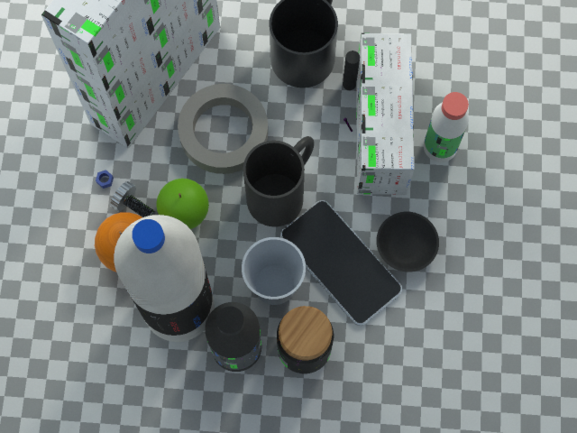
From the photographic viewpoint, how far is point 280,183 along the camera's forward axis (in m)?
1.397

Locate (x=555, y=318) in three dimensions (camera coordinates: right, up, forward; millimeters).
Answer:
(326, -125, 1349)

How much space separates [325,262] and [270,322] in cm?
10.0

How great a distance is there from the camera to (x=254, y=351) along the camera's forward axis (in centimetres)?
126.7

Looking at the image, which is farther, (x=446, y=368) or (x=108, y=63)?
(x=446, y=368)

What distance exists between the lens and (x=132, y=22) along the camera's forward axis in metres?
1.199

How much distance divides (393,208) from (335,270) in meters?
0.111

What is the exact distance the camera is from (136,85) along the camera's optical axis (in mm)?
1316

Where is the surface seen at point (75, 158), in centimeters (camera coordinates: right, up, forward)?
(-27.2, 7.4, 141.2)

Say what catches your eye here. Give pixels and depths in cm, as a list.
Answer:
- bowl (407, 242): 137.4 cm
- mug (276, 178): 140.0 cm

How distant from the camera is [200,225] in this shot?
1385 millimetres

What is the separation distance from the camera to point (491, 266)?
4.491ft

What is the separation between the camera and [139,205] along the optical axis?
4.485ft

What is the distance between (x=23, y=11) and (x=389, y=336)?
64.7cm

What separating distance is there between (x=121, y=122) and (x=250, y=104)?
0.171 meters

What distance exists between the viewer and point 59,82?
1.444 meters

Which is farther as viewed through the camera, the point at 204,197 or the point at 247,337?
the point at 204,197
